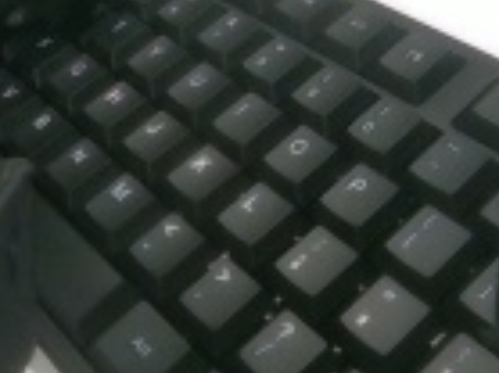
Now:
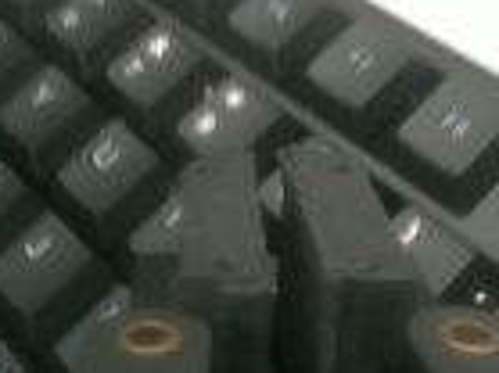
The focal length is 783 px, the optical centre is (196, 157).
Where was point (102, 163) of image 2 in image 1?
[195, 83]
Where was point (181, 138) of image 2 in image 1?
[245, 69]
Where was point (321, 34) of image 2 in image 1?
[334, 13]
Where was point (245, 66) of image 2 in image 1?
[286, 34]
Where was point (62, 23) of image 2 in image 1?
[168, 11]
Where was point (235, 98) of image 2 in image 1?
[279, 47]
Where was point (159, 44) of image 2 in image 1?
[231, 21]
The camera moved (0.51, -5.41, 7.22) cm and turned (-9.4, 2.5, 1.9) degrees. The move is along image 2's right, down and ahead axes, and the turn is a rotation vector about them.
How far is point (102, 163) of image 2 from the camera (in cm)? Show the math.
Match in image 1: (195, 83)
Lens distortion: small
Without the rotation = (195, 83) rotated by (9.4, -2.5, -1.9) degrees = (155, -49)
Disparity in y = -49 − 163 = -212 px
Pixels from centre = -49 − 157 = -206 px
Depth = (focal length × move down − pixels from centre × move ahead) / disparity = (783 × (-5.41) − (-206) × 7.22) / (-212) = (-4236.03 − (-1487.32)) / (-212) = -2748.71 / (-212) = 13.0 cm
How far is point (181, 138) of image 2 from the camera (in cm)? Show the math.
Match in image 1: (245, 69)
Lens distortion: small
Without the rotation = (245, 69) rotated by (9.4, -2.5, -1.9) degrees = (207, -66)
Disparity in y = -66 − 138 = -204 px
Pixels from centre = -66 − 157 = -223 px
Depth = (focal length × move down − pixels from centre × move ahead) / disparity = (783 × (-5.41) − (-223) × 7.22) / (-204) = (-4236.03 − (-1610.06)) / (-204) = -2625.97 / (-204) = 12.9 cm
